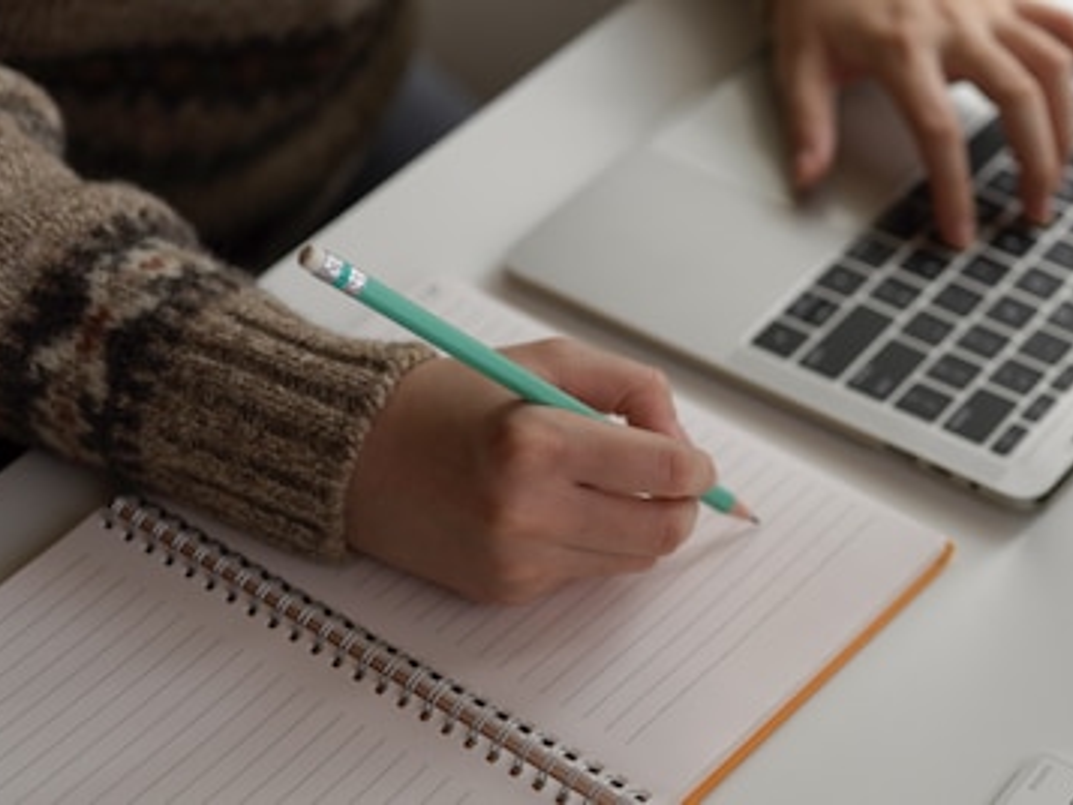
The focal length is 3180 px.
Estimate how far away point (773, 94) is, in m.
1.242
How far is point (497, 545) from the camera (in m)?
1.018
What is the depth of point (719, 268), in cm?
115.5
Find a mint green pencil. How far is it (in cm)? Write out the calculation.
Location: (467, 346)
Edge pixels: (305, 250), (755, 521)
Size in pixels = √((755 - 305)² + (521 - 250)²) = 525 px
True size ≈ 16.5 cm
Depth = focal length × true size / size in pixels = 3180 × 16.5 / 525 = 99.9 cm
